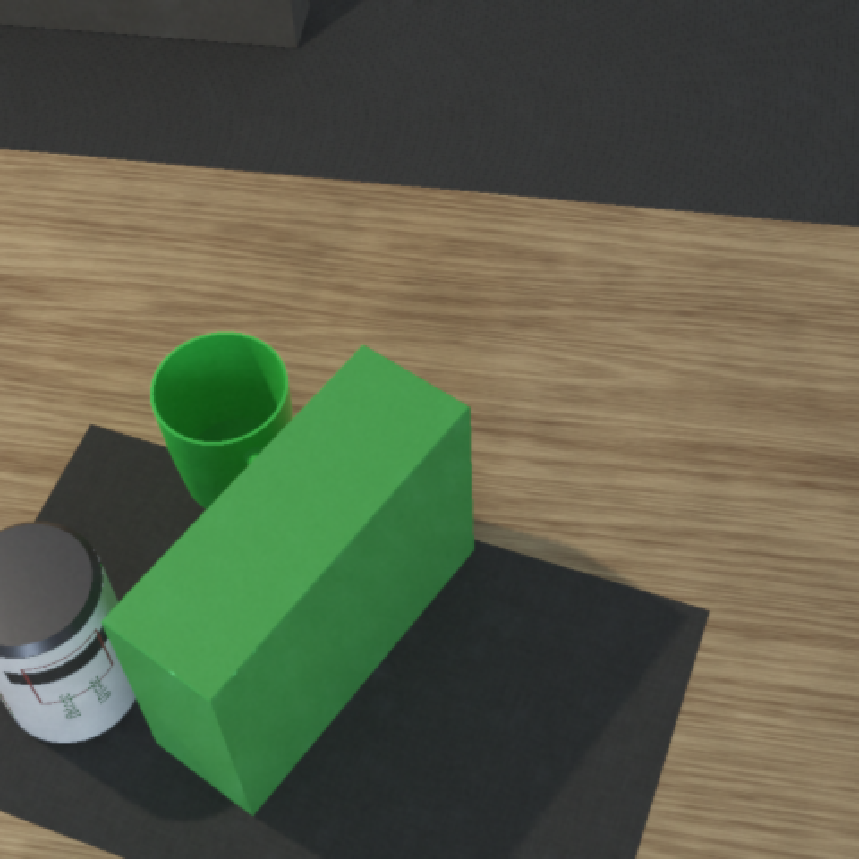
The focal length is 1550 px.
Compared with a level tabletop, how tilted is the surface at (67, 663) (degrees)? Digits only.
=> 90
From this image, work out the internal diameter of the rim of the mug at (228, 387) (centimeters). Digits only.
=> 7.1
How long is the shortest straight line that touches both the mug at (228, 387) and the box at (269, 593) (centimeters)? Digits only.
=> 0.9
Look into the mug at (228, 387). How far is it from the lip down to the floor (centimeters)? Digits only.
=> 7.5
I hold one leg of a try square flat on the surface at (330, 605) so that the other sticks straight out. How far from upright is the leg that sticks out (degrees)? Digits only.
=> 90
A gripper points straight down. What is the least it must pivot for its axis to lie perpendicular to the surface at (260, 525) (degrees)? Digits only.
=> 0
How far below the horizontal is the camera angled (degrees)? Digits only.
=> 56
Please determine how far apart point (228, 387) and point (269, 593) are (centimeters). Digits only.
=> 22.1
